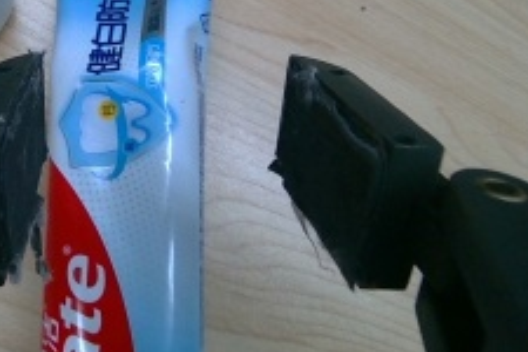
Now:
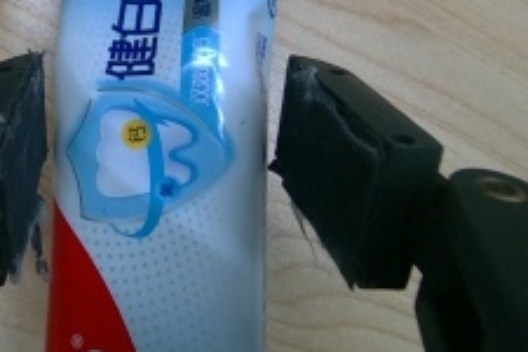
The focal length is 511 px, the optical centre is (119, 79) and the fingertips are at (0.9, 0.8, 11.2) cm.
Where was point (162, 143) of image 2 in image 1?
[126, 116]
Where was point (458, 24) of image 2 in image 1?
[357, 43]
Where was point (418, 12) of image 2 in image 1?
[326, 35]
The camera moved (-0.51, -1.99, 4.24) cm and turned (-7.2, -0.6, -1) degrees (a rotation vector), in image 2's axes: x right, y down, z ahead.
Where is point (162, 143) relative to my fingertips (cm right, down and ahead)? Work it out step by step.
Same point in image 1: (126, 116)
Lens distortion: small
Without the rotation = (126, 116) rotated by (7.2, 0.6, 1) degrees = (131, 52)
Shift in y = 52 − 143 = -91 px
Pixels from centre = 52 − 79 = -27 px
Depth = (focal length × move down − pixels from centre × move ahead) / shift = (511 × (-1.99) − (-27) × 4.24) / (-91) = (-1016.89 − (-114.48)) / (-91) = -902.41 / (-91) = 9.9 cm
Right of the camera = (x − centre x) × depth / focal length = (162 − 119) × 9.9 / 511 = 0.8 cm
Down from the camera = (y − centre y) × depth / focal length = (143 − 79) × 9.9 / 511 = 1.2 cm
From the fingertips = (right, down, depth) − fingertips = (0.8, 1.2, 9.9) − (0.9, 0.8, 11.2) = (-0.1, 0.4, -1.3) cm
If I closed now, would that point be between the fingertips? yes
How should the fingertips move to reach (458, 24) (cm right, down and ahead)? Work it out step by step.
Same point in image 1: (357, 43)
Lens distortion: small
Without the rotation = (357, 43) rotated by (7.2, 0.6, 1) degrees = (369, -18)
Shift in x = 369 − 458 = -89 px
Pixels from centre = 369 − 119 = 250 px
Depth = (focal length × move right − pixels from centre × move ahead) / shift = (511 × (-0.51) − 250 × 4.24) / (-89) = (-260.61 − 1060) / (-89) = -1320.61 / (-89) = 14.8 cm
Right of the camera = (x − centre x) × depth / focal length = (458 − 119) × 14.8 / 511 = 9.8 cm
Down from the camera = (y − centre y) × depth / focal length = (24 − 79) × 14.8 / 511 = -1.6 cm
From the fingertips = (right, down, depth) − fingertips = (9.8, -1.6, 14.8) − (0.9, 0.8, 11.2) = (8.9, -2.4, 3.6) cm
If I closed now, would that point be between the fingertips? no
